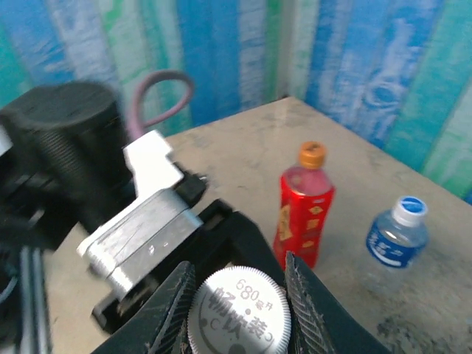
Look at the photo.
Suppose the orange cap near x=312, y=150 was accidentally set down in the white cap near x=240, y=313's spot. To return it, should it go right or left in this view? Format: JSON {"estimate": "right"}
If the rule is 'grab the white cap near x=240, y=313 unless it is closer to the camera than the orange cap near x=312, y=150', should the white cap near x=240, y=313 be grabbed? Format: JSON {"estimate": "no"}
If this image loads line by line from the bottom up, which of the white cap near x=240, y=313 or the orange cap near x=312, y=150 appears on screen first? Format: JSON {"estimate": "the white cap"}
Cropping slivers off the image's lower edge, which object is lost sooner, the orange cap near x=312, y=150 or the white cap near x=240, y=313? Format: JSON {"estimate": "the white cap"}
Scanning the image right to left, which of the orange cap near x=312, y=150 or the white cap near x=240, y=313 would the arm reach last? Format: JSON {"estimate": "the white cap"}
